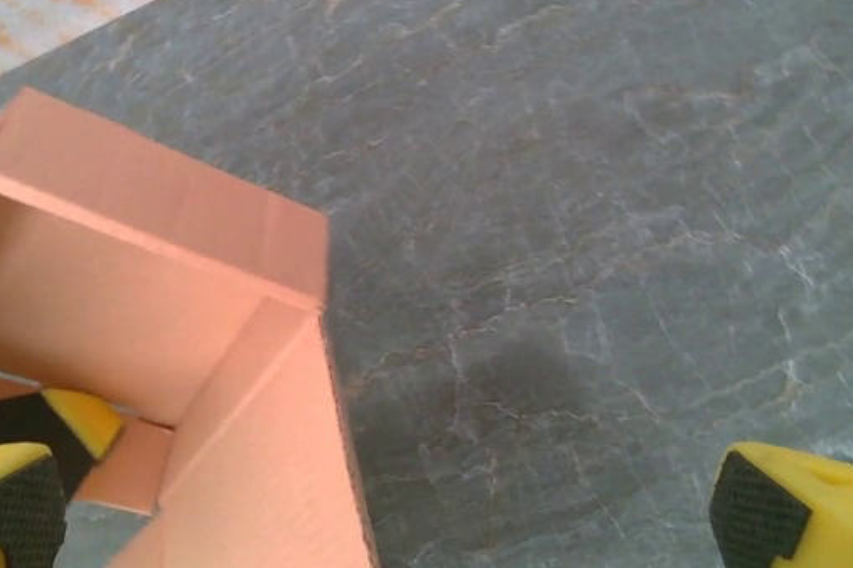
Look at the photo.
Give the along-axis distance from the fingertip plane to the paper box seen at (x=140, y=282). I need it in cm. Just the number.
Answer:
14.0
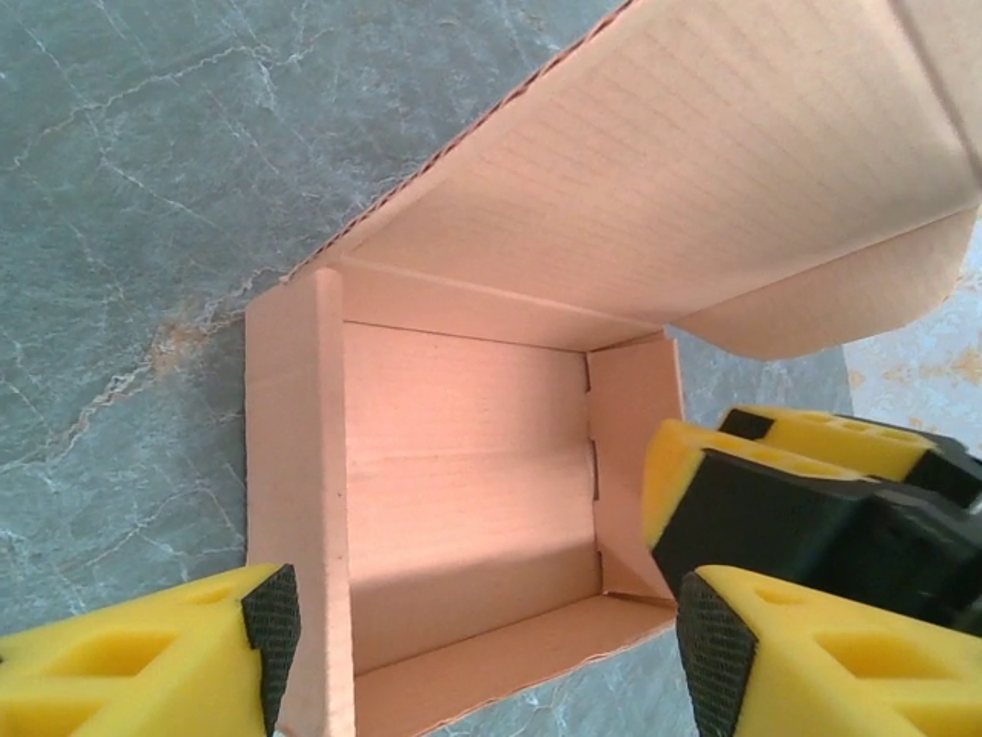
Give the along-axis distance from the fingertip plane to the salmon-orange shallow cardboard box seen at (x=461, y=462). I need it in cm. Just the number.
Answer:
9.9
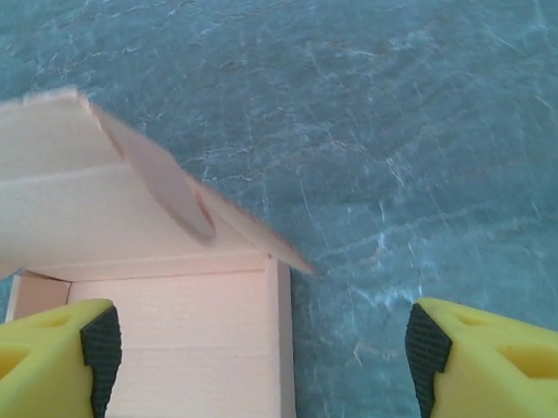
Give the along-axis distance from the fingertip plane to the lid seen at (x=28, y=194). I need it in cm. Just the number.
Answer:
5.3
